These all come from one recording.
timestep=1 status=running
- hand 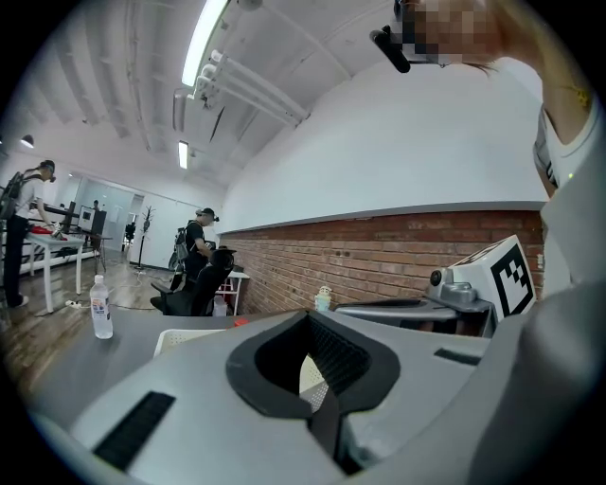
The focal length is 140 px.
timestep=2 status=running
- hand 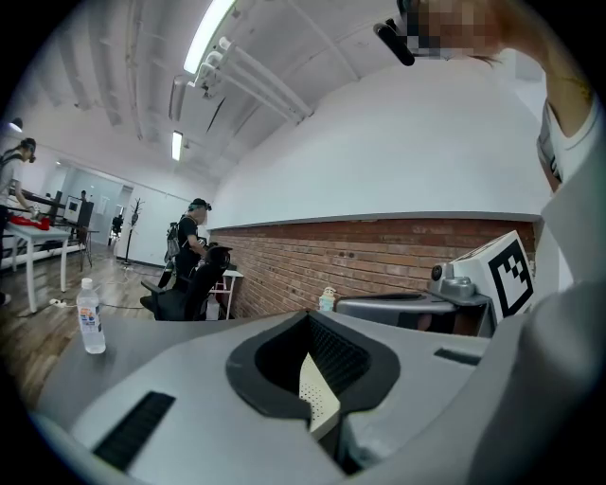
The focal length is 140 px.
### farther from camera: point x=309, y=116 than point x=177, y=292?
yes

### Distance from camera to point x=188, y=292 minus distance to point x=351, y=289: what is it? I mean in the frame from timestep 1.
approx. 0.58 metres

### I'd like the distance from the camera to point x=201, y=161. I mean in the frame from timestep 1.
approx. 3.14 metres

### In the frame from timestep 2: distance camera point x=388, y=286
approx. 0.71 metres

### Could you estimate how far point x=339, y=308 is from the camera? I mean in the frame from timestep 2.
approx. 0.13 metres

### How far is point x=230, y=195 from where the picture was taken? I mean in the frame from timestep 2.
approx. 2.73 metres

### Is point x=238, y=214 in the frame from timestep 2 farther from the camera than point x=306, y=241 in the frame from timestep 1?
yes

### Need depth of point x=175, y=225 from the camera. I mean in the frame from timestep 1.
approx. 3.37 metres

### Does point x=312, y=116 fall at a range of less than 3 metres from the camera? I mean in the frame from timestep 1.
yes

